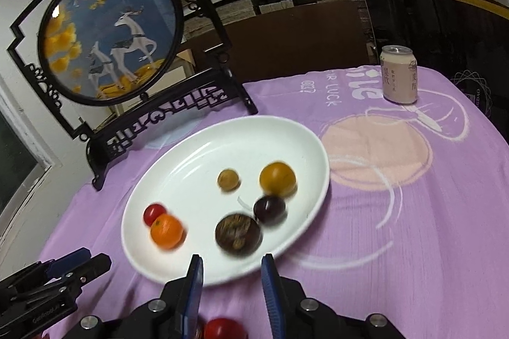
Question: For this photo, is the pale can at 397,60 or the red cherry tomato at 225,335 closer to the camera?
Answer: The red cherry tomato

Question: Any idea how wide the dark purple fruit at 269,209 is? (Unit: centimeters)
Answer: 3 cm

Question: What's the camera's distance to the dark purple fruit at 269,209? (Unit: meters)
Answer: 0.21 m

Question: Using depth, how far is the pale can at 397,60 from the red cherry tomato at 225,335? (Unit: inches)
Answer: 16 in

